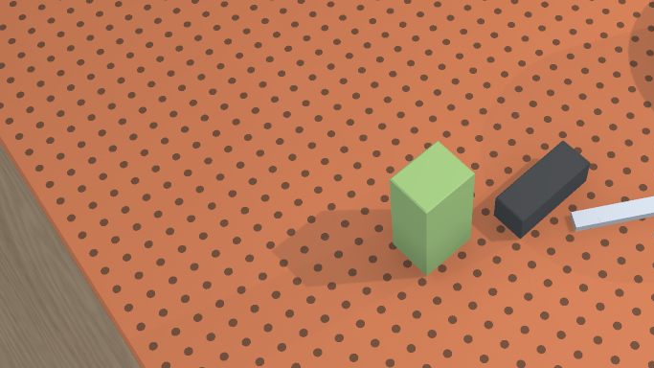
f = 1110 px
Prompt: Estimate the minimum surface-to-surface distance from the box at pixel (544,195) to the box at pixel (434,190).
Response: Around 2.1 cm.

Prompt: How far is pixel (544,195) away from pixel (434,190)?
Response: Around 8.8 cm.

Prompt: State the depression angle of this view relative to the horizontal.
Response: Around 59°.

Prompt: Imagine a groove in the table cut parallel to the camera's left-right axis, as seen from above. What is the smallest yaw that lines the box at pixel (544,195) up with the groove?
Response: Around 41°.

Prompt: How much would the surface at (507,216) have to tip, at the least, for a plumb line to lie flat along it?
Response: Around 1°.

